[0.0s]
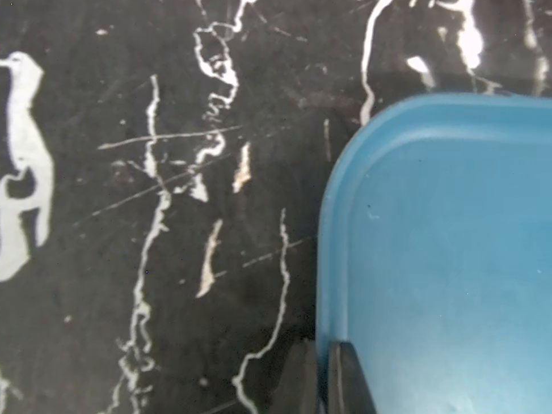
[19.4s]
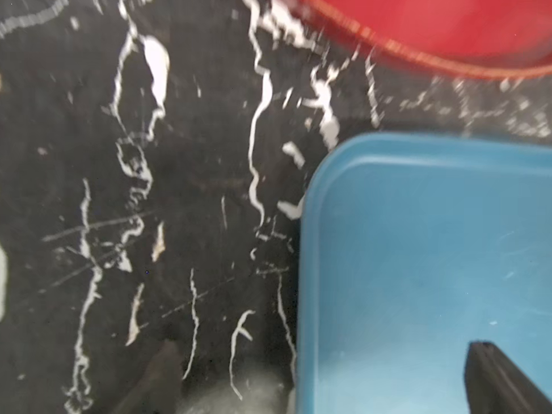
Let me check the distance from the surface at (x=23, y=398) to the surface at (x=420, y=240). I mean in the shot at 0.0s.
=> 10.2 cm
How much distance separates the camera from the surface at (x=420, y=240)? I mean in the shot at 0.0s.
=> 10.2 cm
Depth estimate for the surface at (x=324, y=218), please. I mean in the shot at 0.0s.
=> 9.9 cm
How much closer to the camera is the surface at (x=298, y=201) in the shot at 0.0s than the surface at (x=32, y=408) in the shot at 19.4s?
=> 3.4 cm
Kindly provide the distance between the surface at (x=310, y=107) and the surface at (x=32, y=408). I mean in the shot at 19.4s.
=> 13.5 cm
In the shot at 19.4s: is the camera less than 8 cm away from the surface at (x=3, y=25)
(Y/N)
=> N
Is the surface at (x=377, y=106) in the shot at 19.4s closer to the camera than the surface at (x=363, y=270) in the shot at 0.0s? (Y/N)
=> N
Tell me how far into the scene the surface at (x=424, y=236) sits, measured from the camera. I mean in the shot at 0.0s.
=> 10.2 cm
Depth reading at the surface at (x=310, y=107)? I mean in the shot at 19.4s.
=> 16.3 cm
